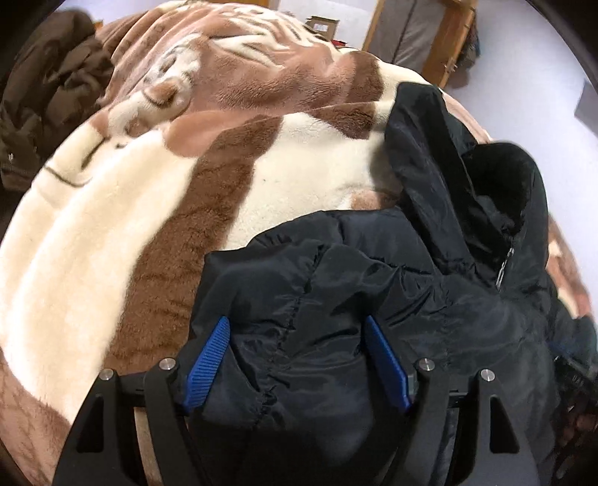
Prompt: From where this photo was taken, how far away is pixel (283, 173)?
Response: 20.7 cm

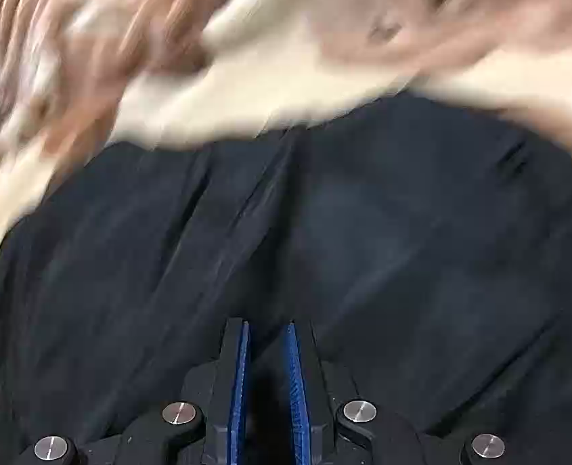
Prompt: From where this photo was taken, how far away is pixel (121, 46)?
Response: 51.2 cm

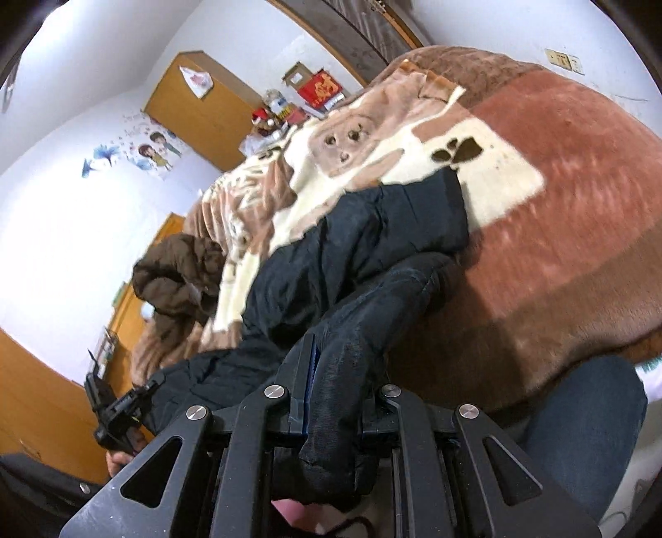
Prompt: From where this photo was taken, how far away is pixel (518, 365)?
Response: 19.0 cm

